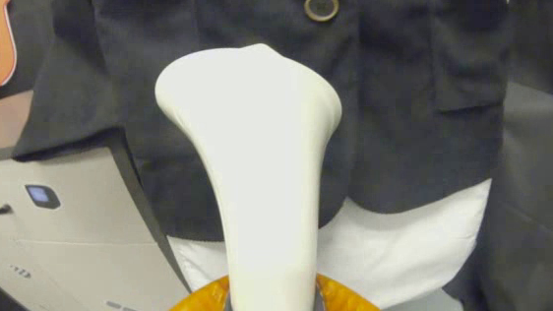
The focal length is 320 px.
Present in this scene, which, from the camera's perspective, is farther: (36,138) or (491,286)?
(491,286)

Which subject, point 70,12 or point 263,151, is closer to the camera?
point 263,151

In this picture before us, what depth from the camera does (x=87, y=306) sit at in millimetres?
419

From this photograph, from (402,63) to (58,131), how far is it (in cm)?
29.4

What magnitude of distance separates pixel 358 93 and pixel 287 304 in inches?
7.40

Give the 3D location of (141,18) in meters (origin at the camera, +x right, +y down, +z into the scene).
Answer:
(-0.096, -0.111, 0.190)

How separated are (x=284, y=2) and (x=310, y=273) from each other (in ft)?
0.649

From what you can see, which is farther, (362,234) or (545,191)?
(545,191)

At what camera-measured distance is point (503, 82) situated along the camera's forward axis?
231mm

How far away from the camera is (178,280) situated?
0.371m

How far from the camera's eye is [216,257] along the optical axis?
0.282m

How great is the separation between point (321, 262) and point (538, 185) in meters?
0.797

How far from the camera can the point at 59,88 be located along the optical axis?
9.67 inches

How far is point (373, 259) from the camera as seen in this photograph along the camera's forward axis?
0.292 m

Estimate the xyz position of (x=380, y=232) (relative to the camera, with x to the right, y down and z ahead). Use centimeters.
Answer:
(9.8, 8.5, 28.2)

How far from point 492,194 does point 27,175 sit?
1.099m

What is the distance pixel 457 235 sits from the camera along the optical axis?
0.965 feet

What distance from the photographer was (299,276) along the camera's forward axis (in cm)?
11.3

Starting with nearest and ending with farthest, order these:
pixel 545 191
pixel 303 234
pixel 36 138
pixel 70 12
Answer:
1. pixel 303 234
2. pixel 36 138
3. pixel 70 12
4. pixel 545 191

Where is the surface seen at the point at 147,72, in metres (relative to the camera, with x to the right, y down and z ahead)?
(-0.093, -0.068, 0.207)

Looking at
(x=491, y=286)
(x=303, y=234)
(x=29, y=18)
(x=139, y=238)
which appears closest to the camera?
(x=303, y=234)

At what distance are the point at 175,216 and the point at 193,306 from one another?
165 mm

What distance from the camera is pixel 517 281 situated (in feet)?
2.437
